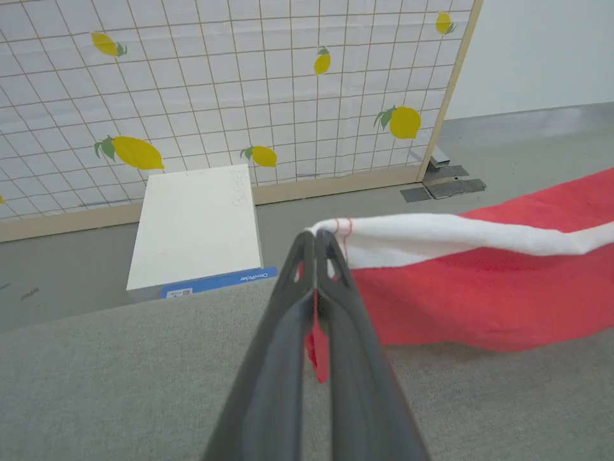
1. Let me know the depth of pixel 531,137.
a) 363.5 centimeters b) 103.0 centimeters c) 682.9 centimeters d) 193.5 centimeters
b
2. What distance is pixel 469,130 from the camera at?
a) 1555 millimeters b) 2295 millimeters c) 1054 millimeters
c
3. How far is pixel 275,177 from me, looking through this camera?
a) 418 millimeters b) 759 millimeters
b
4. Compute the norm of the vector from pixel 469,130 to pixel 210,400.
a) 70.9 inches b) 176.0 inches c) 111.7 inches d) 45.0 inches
d
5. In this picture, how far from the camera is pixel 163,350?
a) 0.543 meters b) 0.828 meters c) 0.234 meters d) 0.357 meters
c
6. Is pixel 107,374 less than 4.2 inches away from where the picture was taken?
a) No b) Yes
a
